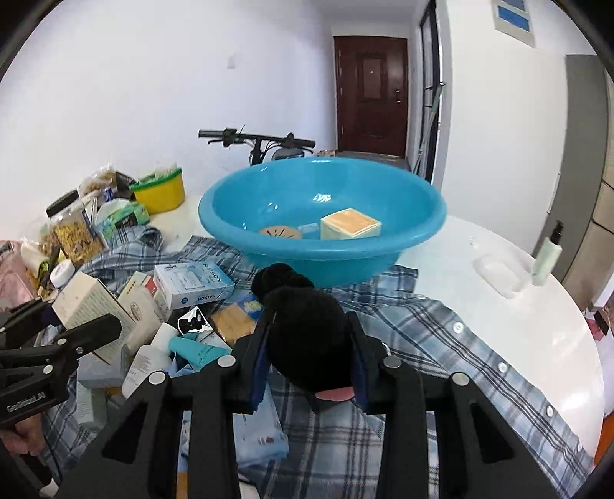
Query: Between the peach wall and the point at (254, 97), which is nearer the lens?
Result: Peach wall not visible.
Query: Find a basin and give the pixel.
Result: (421, 231)
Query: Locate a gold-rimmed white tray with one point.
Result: Gold-rimmed white tray not found.
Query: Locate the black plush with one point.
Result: (307, 325)
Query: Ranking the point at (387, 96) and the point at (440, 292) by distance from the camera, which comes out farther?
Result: The point at (387, 96).
